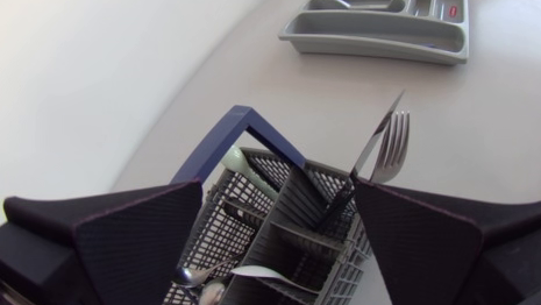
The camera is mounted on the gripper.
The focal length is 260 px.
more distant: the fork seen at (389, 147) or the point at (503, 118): the point at (503, 118)
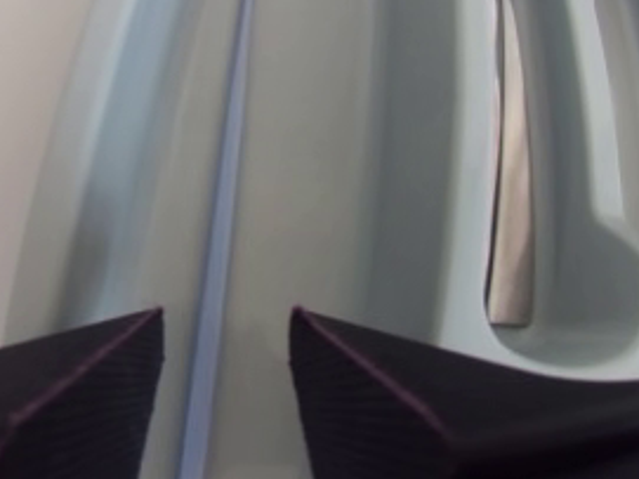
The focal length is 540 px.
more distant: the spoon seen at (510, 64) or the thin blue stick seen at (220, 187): the spoon
